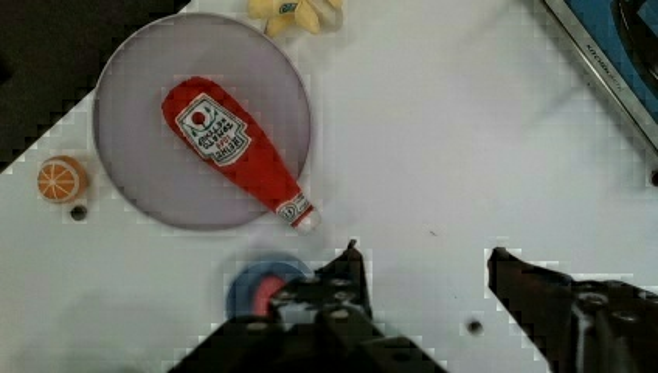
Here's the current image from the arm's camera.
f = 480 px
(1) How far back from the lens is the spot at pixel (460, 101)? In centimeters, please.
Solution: The spot at pixel (460, 101) sits about 54.0 centimeters away.
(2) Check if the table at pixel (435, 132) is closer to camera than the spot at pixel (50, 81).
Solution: yes
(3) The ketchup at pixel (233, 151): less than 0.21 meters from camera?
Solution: no
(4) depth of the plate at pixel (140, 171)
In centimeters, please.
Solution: It's 50.5 centimeters away.
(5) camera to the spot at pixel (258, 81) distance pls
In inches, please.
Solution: 20.5 inches, roughly.
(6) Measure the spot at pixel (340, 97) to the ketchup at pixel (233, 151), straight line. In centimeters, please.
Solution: roughly 13.7 centimeters
